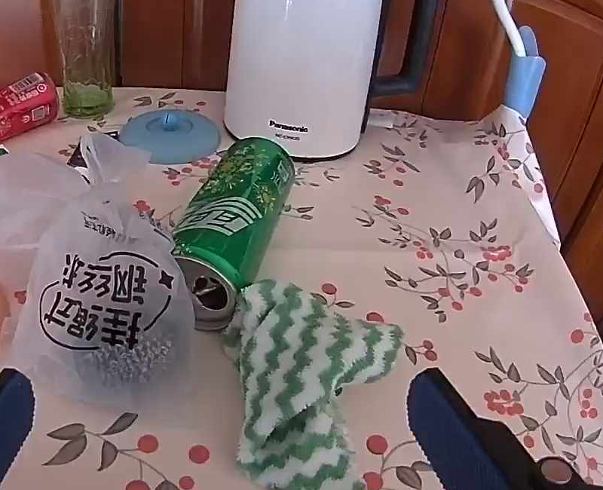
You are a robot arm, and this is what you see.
What's the distance from my viewpoint to the green-white cloth at 298,392? A rough figure will do. Answer in a sentence.
It's about 20 cm away.
The steel scrubber at 110,316 vs the blue lid at 169,135, which is nearer the lens? Answer in a sentence.
The nearer one is the steel scrubber.
Is it the case that the white kettle at 305,30 lies farther from the camera than the spot at pixel 145,274? Yes or no?
yes
closest to cam between the spot at pixel 390,38 and the green can at 234,225? Answer in a sentence.
The green can at 234,225 is nearer.
Camera distance of the spot at pixel 563,185? A rough figure will do. Tell me briefly.
Estimated at 71 cm.
Estimate the distance between the camera and the spot at pixel 398,346. A rough figure will do. Answer in a sentence.
That's 22 cm.
